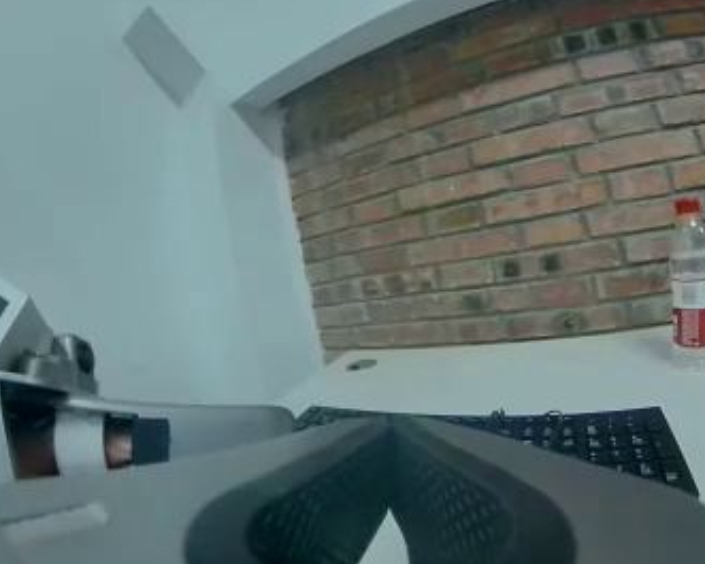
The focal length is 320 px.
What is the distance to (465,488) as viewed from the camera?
0.07 metres

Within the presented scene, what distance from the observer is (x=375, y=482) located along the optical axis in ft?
0.32

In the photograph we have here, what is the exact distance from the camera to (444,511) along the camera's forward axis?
0.258 feet

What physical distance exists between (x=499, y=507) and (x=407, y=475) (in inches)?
1.77

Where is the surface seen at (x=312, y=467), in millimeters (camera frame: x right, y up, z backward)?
(-11, -47, -77)

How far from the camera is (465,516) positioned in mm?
70

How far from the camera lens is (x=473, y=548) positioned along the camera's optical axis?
6.5cm

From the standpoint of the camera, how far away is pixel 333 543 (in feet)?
0.26

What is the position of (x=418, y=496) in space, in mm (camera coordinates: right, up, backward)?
(20, -70, -92)

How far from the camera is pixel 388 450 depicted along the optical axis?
101mm

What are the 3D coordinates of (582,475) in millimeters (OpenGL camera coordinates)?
(54, -49, -60)

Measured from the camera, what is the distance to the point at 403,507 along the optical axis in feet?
0.33

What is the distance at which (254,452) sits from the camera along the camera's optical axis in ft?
0.27
